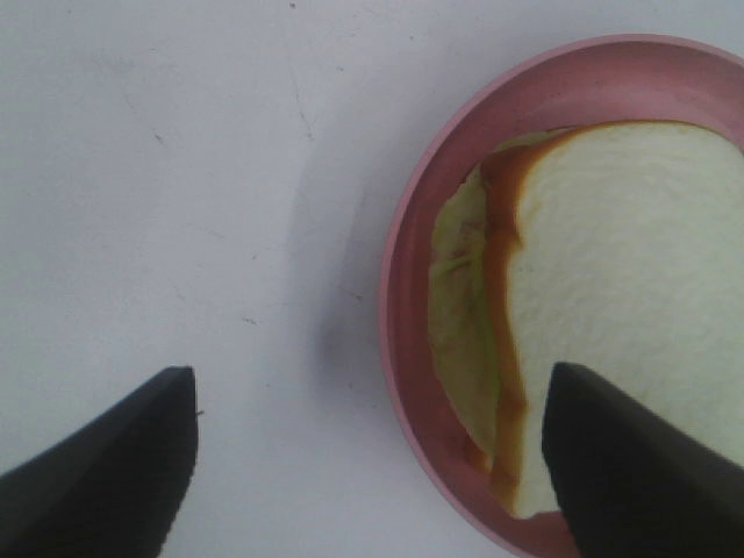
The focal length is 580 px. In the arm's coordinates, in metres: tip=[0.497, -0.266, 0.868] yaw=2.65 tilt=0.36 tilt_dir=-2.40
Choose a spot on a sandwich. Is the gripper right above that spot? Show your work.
Sandwich: at (585, 247)
Where the gripper would land: (328, 323)
Gap right in the image: about 0.083 m
Gap up in the image: about 0.033 m
Image right, in the arm's axes = (cos(yaw), sin(yaw)) = (cos(2.65), sin(2.65)) = (-0.882, 0.472)
Image up, in the arm's axes = (-sin(yaw), cos(yaw)) = (-0.472, -0.882)
Move = gap right * image right + gap up * image up = 0.083 * (-0.882, 0.472) + 0.033 * (-0.472, -0.882) = (-0.089, 0.010) m
New position = tip + move = (0.497, -0.266) + (-0.089, 0.010) = (0.408, -0.256) m
Distance to move = sqrt((-0.089)^2 + 0.010^2) = 0.090 m
Lined up (within 0.02 m)? 0.090 >= 0.02, so no
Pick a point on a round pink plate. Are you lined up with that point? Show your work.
Round pink plate: at (619, 76)
Where the gripper would land: (328, 323)
Gap right in the image: about 0.111 m
Gap up in the image: about 0.099 m
Image right, in the arm's axes = (cos(yaw), sin(yaw)) = (cos(2.65), sin(2.65)) = (-0.882, 0.472)
Image up, in the arm's axes = (-sin(yaw), cos(yaw)) = (-0.472, -0.882)
Move = gap right * image right + gap up * image up = 0.111 * (-0.882, 0.472) + 0.099 * (-0.472, -0.882) = (-0.145, -0.035) m
New position = tip + move = (0.497, -0.266) + (-0.145, -0.035) = (0.352, -0.301) m
Distance to move = sqrt((-0.145)^2 + (-0.035)^2) = 0.149 m
Lined up (within 0.02 m)? 0.149 >= 0.02, so no
